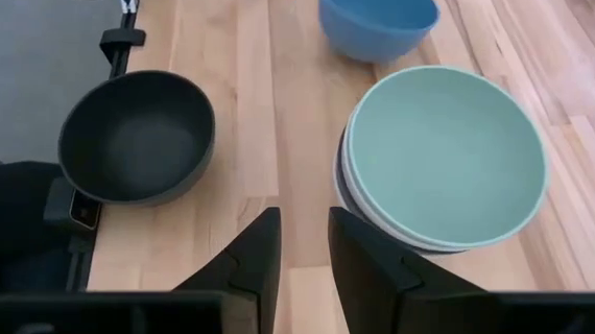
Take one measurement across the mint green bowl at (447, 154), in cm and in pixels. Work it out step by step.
Real span ≈ 14.7 cm
Opposite edges: (355, 107), (534, 214)
Span in pixels = √((534 − 355)² + (214 − 107)²) = 209 px
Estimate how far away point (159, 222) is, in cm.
35.8
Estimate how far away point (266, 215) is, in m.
0.10
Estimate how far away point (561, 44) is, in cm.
47.5
